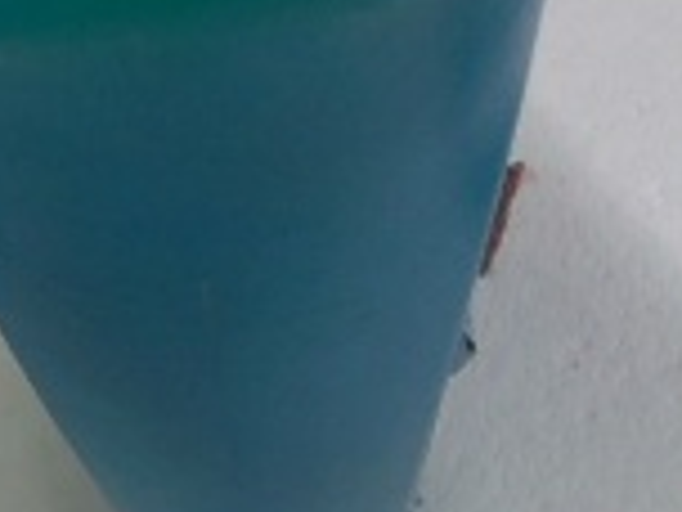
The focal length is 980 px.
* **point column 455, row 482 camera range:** 7.1 inches
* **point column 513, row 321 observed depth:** 7.6 inches
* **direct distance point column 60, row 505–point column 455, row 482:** 2.8 inches
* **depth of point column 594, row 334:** 7.6 inches
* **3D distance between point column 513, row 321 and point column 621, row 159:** 1.7 inches
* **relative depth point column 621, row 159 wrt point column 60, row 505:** 1.4 inches
